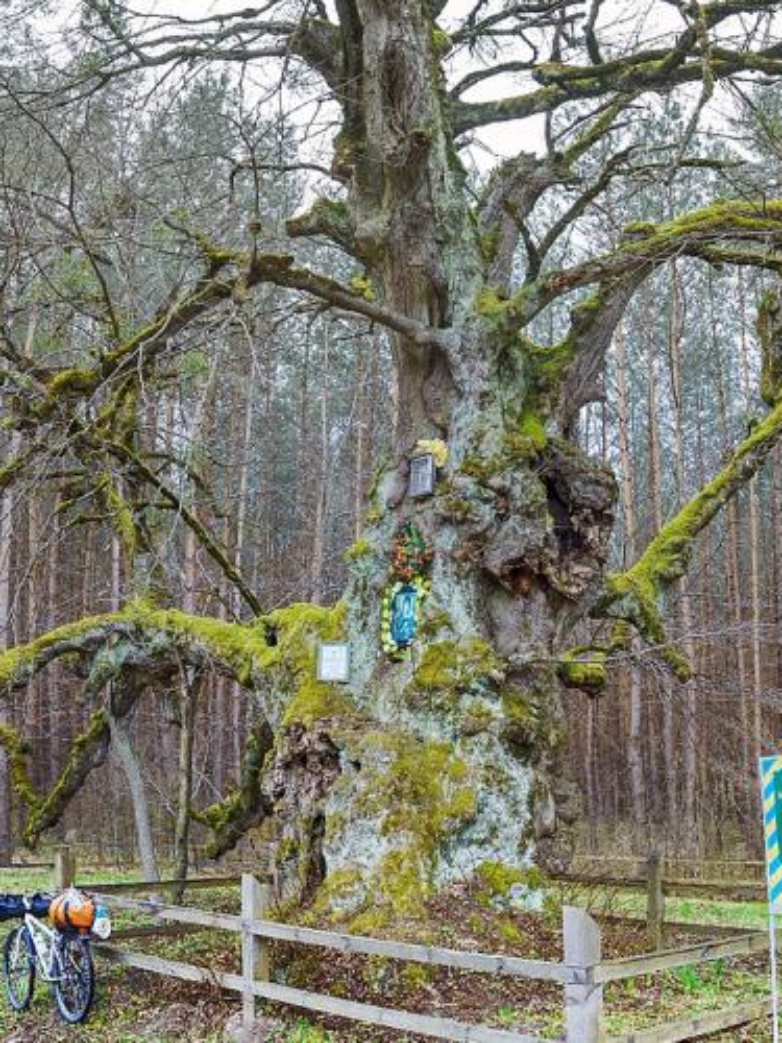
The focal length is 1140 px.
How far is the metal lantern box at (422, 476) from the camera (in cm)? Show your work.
Edge pixels: (423, 453), (421, 500)
Physical size ~ 35.3 cm
Size in pixels = sqrt((423 - 421)**2 + (500 - 453)**2) = 47 px
Depth = focal length * physical size / size in pixels = 1140 * 35.3 / 47 = 856.2 cm
